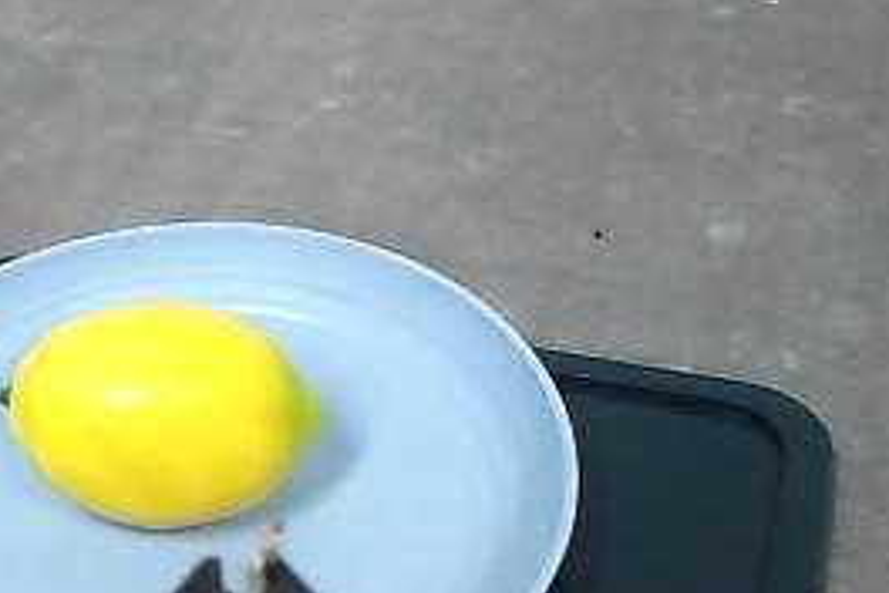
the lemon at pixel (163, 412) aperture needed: 7.6 cm.
